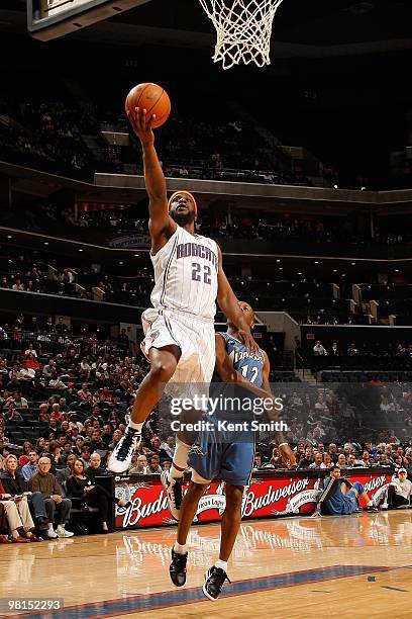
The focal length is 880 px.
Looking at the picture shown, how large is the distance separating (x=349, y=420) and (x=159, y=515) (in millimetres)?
9295

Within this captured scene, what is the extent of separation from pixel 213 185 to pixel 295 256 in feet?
14.8

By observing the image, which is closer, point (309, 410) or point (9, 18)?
point (309, 410)

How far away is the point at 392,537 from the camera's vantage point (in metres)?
13.1

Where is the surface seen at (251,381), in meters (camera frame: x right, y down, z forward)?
(0.38, 0.59, 7.25)

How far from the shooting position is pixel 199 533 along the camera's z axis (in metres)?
13.9

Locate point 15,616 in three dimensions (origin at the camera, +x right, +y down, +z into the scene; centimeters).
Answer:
(-131, 211, 607)

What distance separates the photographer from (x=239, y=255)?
36.2 meters

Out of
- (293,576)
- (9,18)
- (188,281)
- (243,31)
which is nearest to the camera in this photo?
(188,281)

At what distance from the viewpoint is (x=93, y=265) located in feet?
120

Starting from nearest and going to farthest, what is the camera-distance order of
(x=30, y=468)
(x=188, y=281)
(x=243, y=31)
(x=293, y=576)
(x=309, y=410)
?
1. (x=188, y=281)
2. (x=293, y=576)
3. (x=243, y=31)
4. (x=30, y=468)
5. (x=309, y=410)

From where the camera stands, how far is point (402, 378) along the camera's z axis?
1143 inches

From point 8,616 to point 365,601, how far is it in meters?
2.70

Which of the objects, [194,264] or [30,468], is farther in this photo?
[30,468]

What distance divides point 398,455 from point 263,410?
5704 millimetres

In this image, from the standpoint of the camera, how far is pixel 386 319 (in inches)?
1391

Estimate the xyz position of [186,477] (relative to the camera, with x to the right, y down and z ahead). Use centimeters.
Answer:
(-33, 285, 1495)

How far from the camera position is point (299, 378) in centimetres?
3020

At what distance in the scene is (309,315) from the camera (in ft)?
114

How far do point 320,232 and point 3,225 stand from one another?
14.2m

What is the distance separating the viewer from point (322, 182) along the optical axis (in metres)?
39.2

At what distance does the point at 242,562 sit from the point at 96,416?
10.6m
